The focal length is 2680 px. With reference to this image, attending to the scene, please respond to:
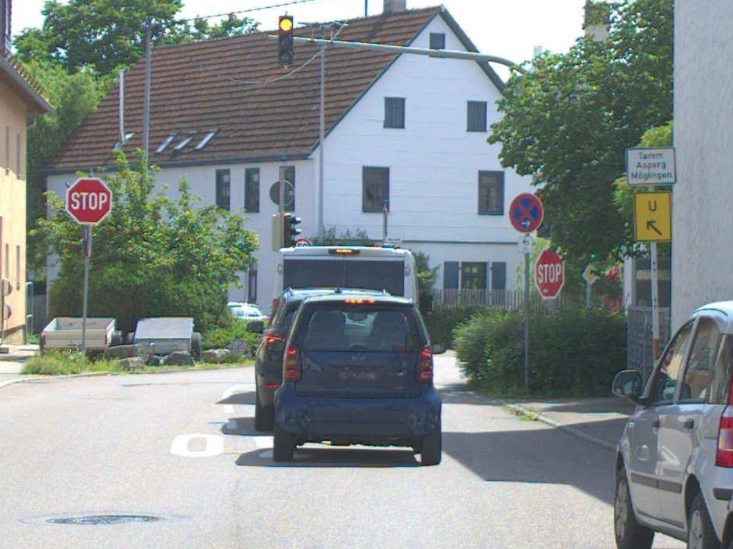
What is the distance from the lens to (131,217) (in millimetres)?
51269

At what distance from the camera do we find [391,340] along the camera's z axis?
24233 mm

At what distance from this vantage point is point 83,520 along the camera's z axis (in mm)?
17729

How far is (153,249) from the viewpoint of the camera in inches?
2295

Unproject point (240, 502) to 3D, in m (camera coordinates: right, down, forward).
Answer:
(-0.90, 1.62, 19.14)

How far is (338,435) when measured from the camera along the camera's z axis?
24393 mm

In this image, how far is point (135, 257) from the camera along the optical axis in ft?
192

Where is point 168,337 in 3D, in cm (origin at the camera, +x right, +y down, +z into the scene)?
(-406, 128, 5503)

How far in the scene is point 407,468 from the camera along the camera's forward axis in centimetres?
2367

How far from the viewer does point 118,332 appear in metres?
55.1

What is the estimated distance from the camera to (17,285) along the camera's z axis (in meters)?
60.7

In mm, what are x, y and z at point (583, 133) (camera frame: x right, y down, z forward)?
(3265, -2120, 40655)
